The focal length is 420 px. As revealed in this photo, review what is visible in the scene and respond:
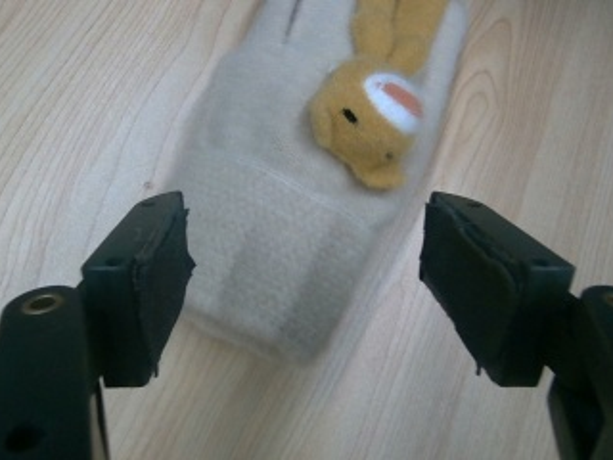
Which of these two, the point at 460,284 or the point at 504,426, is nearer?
the point at 460,284

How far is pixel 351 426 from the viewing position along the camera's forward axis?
0.519 feet

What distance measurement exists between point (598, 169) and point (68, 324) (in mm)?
232

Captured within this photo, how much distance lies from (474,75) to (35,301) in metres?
0.213

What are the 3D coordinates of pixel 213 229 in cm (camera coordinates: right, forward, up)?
(-3.4, 14.9, 0.0)

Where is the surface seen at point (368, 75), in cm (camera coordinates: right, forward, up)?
(2.0, 13.9, 5.1)

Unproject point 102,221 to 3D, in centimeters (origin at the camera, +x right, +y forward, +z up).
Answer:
(-8.4, 16.4, 0.4)

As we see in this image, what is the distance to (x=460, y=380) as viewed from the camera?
0.169 m

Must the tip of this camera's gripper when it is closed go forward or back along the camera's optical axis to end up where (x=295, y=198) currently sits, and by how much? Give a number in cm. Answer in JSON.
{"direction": "forward", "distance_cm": 4.4}

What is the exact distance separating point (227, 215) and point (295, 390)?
7.1 cm

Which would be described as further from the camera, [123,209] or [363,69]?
[123,209]

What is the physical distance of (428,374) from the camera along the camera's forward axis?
0.168 metres

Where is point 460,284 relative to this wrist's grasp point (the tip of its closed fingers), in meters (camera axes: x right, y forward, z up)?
(0.036, -0.017, -0.016)

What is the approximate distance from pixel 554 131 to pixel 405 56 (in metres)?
0.086

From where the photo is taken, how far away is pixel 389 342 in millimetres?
169

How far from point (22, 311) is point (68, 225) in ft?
0.363

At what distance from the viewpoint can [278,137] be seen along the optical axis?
155 mm

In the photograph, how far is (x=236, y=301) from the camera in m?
0.146

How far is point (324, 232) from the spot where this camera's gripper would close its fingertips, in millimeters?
46

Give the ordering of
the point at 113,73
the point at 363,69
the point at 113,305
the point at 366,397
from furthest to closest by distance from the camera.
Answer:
the point at 113,73 → the point at 366,397 → the point at 363,69 → the point at 113,305

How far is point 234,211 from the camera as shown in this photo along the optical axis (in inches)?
5.89

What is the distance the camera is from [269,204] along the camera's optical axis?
0.150 metres

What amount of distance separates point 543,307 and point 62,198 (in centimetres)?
17.0

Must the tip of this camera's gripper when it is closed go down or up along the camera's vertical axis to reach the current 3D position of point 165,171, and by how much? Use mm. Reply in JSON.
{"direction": "up", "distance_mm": 20}

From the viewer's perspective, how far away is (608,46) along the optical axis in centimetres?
22.9

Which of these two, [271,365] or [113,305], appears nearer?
[113,305]

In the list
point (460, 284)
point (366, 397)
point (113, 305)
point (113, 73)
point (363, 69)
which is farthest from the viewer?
point (113, 73)
